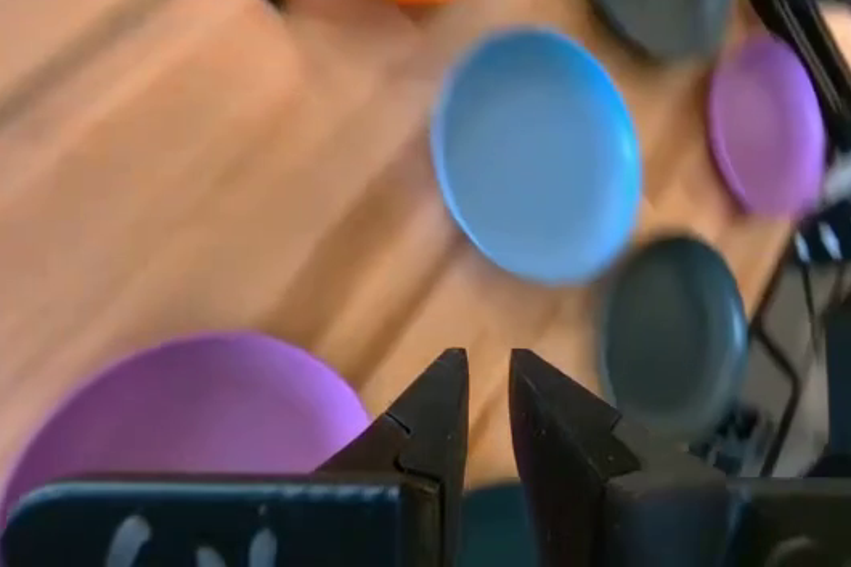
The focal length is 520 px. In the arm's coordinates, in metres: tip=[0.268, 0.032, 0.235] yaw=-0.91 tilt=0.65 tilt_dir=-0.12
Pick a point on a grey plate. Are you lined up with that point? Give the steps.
Grey plate: pixel (673, 318)
Spot straight below the gripper: (286, 347)
Gap right in the picture ~ 0.370 m
Gap up in the picture ~ 0.019 m
Picture right, in the arm's axes = (cos(yaw), sin(yaw)) = (cos(-0.91), sin(-0.91)) = (0.614, -0.790)
Picture up, in the arm's axes = (-sin(yaw), cos(yaw)) = (0.790, 0.614)
Move = gap right * picture right + gap up * picture up = 0.370 * (0.614, -0.790) + 0.019 * (0.790, 0.614) = (0.242, -0.281) m
Target = tip + move = (0.268, 0.032) + (0.242, -0.281) = (0.510, -0.249) m
Length of the move = sqrt(0.242**2 + (-0.281)**2) = 0.371 m
Lined up (within 0.02 m)? 0.371 >= 0.02, so no
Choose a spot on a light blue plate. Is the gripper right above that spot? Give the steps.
Light blue plate: pixel (533, 135)
Spot straight below the gripper: (286, 347)
Gap right in the picture ~ 0.200 m
Gap up in the picture ~ 0.171 m
Picture right, in the arm's axes = (cos(yaw), sin(yaw)) = (cos(-0.91), sin(-0.91)) = (0.614, -0.790)
Picture up, in the arm's axes = (-sin(yaw), cos(yaw)) = (0.790, 0.614)
Move = gap right * picture right + gap up * picture up = 0.200 * (0.614, -0.790) + 0.171 * (0.790, 0.614) = (0.258, -0.053) m
Target = tip + move = (0.268, 0.032) + (0.258, -0.053) = (0.526, -0.021) m
Length of the move = sqrt(0.258**2 + (-0.053)**2) = 0.263 m
Lined up (within 0.02 m)? 0.263 >= 0.02, so no
